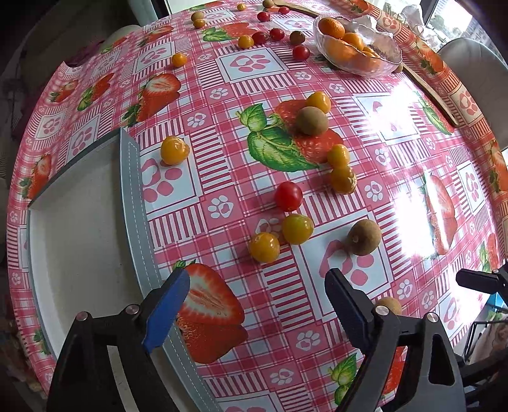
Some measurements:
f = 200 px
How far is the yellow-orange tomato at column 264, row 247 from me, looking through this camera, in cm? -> About 12.7 centimetres.
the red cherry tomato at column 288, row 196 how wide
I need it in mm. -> About 20 millimetres.
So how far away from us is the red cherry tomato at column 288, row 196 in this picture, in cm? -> About 13.2 centimetres.
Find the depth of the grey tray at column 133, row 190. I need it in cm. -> About 13.6 centimetres.
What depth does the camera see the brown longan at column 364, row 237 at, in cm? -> About 12.0 centimetres.
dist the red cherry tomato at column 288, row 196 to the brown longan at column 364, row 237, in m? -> About 0.061 metres.
